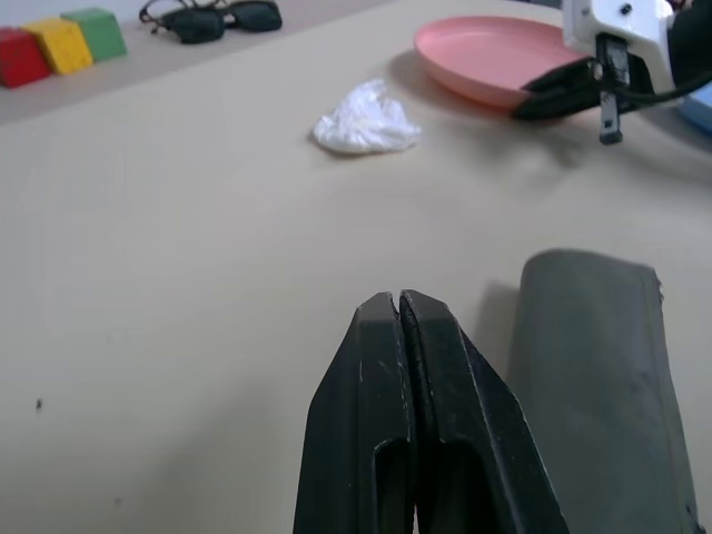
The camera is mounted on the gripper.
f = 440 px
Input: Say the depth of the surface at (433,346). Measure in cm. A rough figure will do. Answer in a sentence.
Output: The distance between the lens and the surface at (433,346) is 7 cm.
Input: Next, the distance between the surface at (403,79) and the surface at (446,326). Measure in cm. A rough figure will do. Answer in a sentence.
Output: The distance of the surface at (403,79) from the surface at (446,326) is about 39 cm.
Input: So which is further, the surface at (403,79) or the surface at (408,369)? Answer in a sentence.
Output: Out of the surface at (403,79) and the surface at (408,369), the one further from the camera is the surface at (403,79).
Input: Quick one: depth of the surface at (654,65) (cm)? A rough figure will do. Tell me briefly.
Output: The depth at the surface at (654,65) is 27 cm.
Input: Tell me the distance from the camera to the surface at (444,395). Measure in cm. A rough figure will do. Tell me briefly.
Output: The surface at (444,395) sits 6 cm from the camera.
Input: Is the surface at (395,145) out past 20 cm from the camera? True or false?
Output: true
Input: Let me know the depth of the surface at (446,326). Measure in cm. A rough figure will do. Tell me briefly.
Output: The depth at the surface at (446,326) is 7 cm.
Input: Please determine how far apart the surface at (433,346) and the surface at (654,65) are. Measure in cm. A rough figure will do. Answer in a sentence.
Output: The surface at (433,346) and the surface at (654,65) are 30 cm apart.
